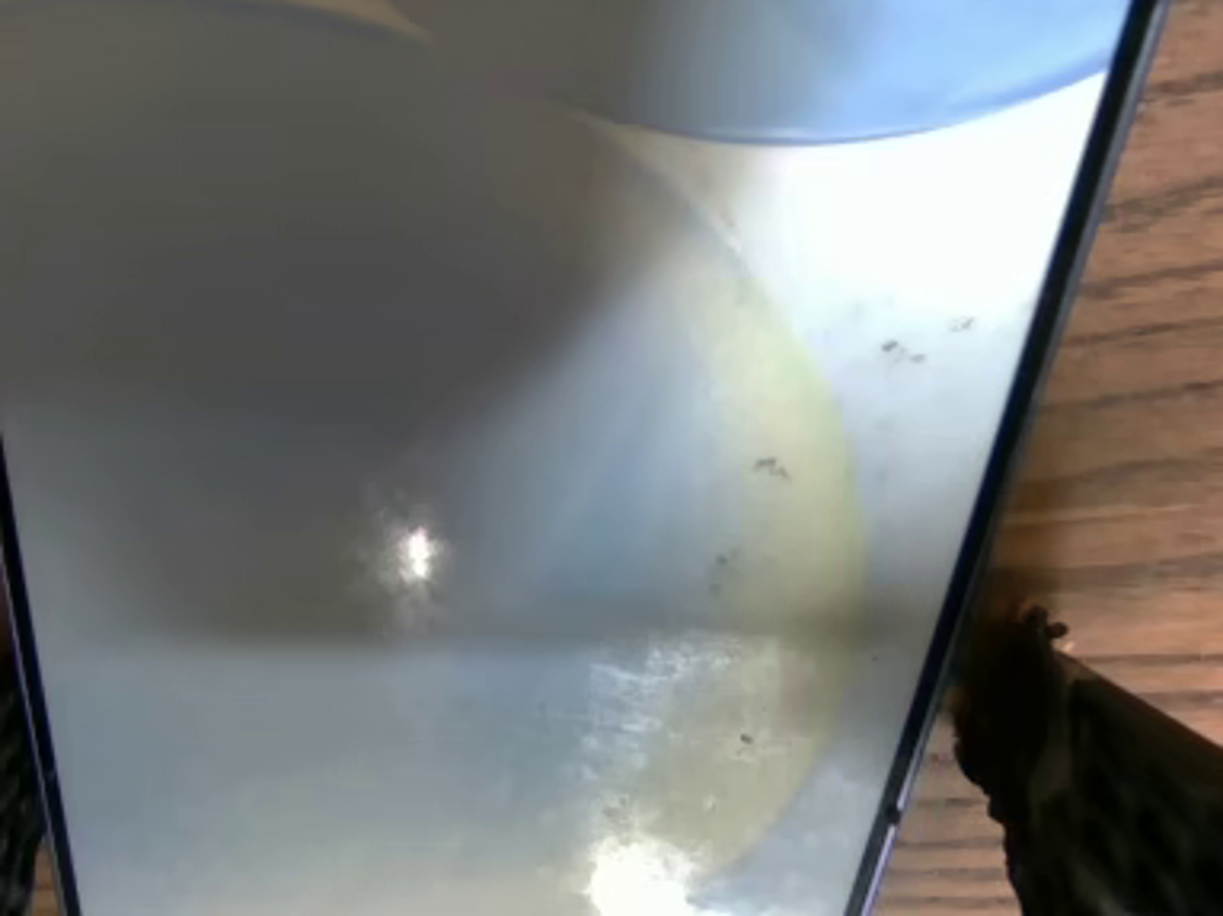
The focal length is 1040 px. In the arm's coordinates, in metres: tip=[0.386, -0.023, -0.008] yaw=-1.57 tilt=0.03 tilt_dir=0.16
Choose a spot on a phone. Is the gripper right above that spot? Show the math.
Phone: pixel (525, 106)
Going straight down, the gripper lands at: (478, 710)
Gap right in the image ≈ 0.003 m
Gap up in the image ≈ 0.056 m
Image right, in the arm's axes = (cos(yaw), sin(yaw)) = (cos(-1.57), sin(-1.57)) = (0.001, -1.000)
Image up, in the arm's axes = (-sin(yaw), cos(yaw)) = (1.000, 0.001)
Move = gap right × image right + gap up × image up = 0.003 × (0.001, -1.000) + 0.056 × (1.000, 0.001) = (0.056, -0.003) m
Target = tip + move = (0.386, -0.023) + (0.056, -0.003) = (0.442, -0.026) m
Length of the move = √(0.056² + (-0.003)²) = 0.056 m
Lined up (within 0.02 m)? 0.056 ≥ 0.02, so no
